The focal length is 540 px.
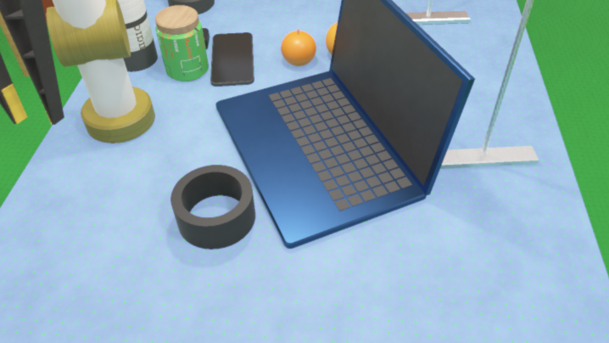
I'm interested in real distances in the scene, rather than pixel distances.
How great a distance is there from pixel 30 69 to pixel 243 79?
546 mm

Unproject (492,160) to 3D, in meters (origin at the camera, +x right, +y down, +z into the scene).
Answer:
(0.271, -0.017, 0.773)

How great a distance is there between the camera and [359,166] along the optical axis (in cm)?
76.7

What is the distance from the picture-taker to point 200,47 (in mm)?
896

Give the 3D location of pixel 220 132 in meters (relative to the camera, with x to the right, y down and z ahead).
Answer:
(-0.128, -0.061, 0.841)

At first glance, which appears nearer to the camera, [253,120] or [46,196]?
[46,196]

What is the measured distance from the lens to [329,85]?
0.90 m

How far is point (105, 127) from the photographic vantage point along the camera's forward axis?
2.634 feet

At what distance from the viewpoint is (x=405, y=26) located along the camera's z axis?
0.70 metres

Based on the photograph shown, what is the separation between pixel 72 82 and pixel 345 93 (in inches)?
60.46

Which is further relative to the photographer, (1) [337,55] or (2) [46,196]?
(1) [337,55]

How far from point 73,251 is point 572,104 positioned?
1.82 meters

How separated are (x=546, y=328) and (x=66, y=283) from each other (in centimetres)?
56.2

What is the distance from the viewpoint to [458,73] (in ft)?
2.03

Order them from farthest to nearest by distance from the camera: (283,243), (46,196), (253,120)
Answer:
(253,120) → (46,196) → (283,243)

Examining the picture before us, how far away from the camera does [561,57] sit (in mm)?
2149

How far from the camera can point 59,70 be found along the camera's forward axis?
2135 millimetres

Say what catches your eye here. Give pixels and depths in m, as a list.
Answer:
- jar (181,42): 0.867 m
- laptop (352,122): 0.833 m
- phone (232,59): 0.956 m
